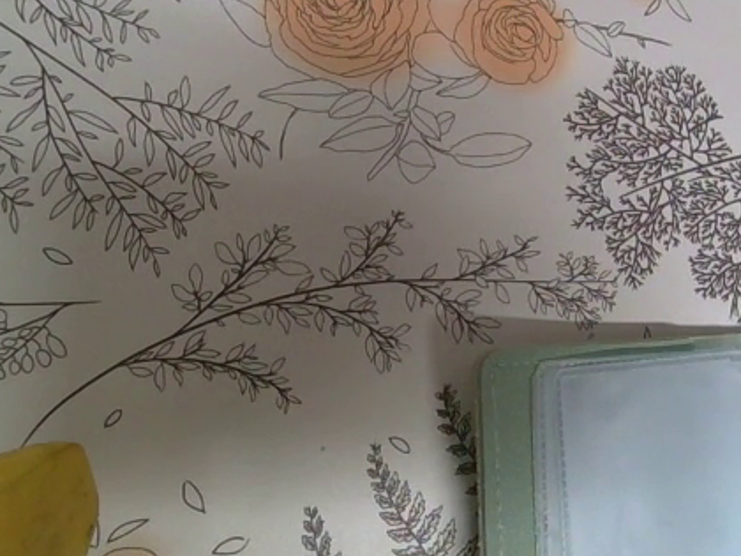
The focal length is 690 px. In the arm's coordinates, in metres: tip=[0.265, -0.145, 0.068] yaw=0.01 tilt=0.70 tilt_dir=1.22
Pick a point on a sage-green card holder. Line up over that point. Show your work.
Sage-green card holder: at (628, 454)
Spot straight below the gripper: (357, 430)
Gap right in the picture ≈ 0.061 m
Gap up in the picture ≈ -0.007 m
Picture right, in the arm's axes = (cos(yaw), sin(yaw)) = (cos(0.01), sin(0.01)) = (1.000, 0.010)
Picture up, in the arm's axes = (-sin(yaw), cos(yaw)) = (-0.010, 1.000)
Move = gap right × picture right + gap up × picture up = 0.061 × (1.000, 0.010) + (-0.007) × (-0.010, 1.000) = (0.061, -0.006) m
Goal = tip + move = (0.265, -0.145) + (0.061, -0.006) = (0.326, -0.151) m
Distance to move = √(0.061² + (-0.006)²) = 0.061 m
Lined up to begin with (within 0.02 m)? 0.061 ≥ 0.02, so no
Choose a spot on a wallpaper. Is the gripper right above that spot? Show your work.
Wallpaper: at (267, 106)
Spot straight below the gripper: (357, 430)
Gap right in the picture ≈ -0.021 m
Gap up in the picture ≈ 0.070 m
Picture right, in the arm's axes = (cos(yaw), sin(yaw)) = (cos(0.01), sin(0.01)) = (1.000, 0.010)
Picture up, in the arm's axes = (-sin(yaw), cos(yaw)) = (-0.010, 1.000)
Move = gap right × picture right + gap up × picture up = -0.021 × (1.000, 0.010) + 0.070 × (-0.010, 1.000) = (-0.022, 0.070) m
Goal = tip + move = (0.265, -0.145) + (-0.022, 0.070) = (0.243, -0.075) m
Distance to move = √((-0.022)² + 0.070²) = 0.073 m
Lined up (within 0.02 m)? 0.073 ≥ 0.02, so no
